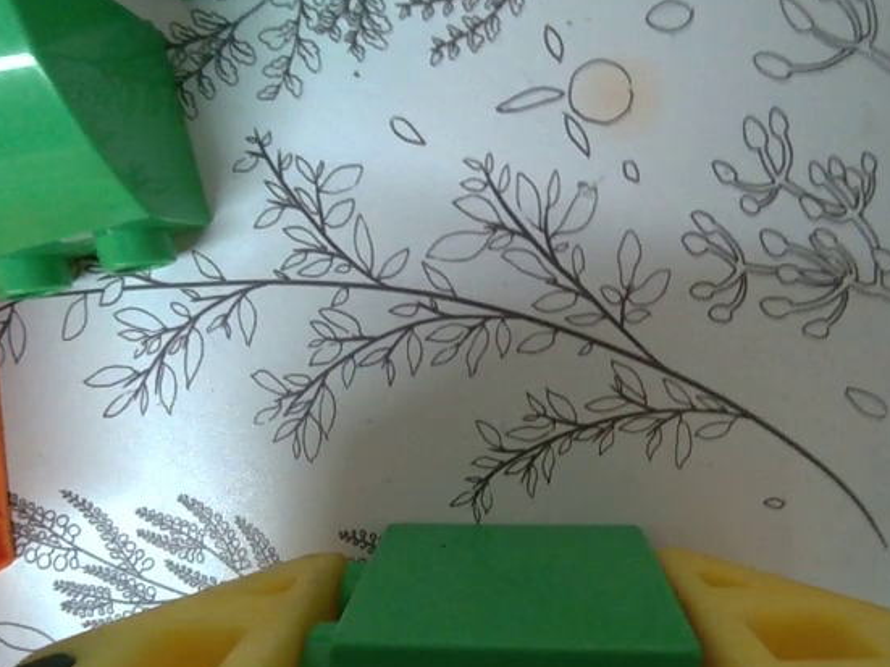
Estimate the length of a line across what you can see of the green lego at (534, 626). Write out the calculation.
Actual span ≈ 3.9 cm
Edge pixels: (331, 626), (688, 626)
Span in pixels = 688 − 331 = 357 px
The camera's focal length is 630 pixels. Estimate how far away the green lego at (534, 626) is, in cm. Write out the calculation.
Distance = focal length × actual span ÷ span in pixels = 630 × 3.9 ÷ 357 = 6.9 cm
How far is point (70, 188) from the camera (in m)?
0.072
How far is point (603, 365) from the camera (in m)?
0.092
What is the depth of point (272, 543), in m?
0.097
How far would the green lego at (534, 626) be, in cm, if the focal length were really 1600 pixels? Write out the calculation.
Distance = focal length × actual span ÷ span in pixels = 1600 × 3.9 ÷ 357 = 17.5 cm
